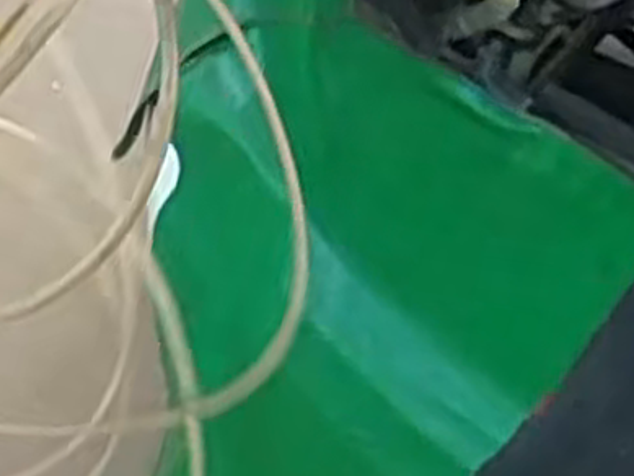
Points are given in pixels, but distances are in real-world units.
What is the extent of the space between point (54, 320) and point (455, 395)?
99.2 cm

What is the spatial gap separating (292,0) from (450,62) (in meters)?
0.20

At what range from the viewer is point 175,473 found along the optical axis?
1.22 metres

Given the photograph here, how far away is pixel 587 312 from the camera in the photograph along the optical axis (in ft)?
3.29

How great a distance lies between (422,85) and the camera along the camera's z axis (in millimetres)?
1076

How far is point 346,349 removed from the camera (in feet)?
3.38

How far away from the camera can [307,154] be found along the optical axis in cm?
108.4

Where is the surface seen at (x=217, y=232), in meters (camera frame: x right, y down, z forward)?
(-0.091, -0.006, 1.129)

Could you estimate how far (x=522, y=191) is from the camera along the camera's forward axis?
1.05 m

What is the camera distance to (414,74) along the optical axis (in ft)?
3.54

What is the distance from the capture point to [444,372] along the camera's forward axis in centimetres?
100.6

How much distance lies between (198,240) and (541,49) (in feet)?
1.56

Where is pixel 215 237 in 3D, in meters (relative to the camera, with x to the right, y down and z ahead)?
(-0.092, -0.001, 1.131)

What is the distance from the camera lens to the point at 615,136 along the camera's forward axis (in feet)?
3.41

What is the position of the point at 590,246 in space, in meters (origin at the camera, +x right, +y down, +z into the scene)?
(0.210, 0.005, 1.023)

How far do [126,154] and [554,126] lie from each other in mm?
477
